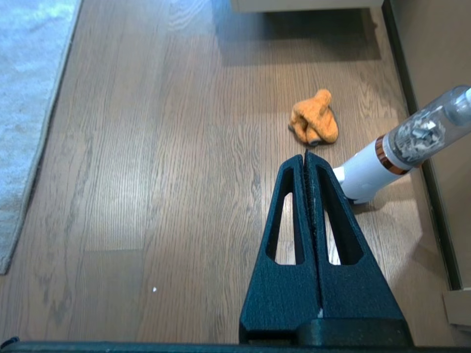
Does the orange fluffy cloth stretch wider than 50 mm? Reply YES or NO.
YES
What's the depth of the orange fluffy cloth in this frame?
720 mm
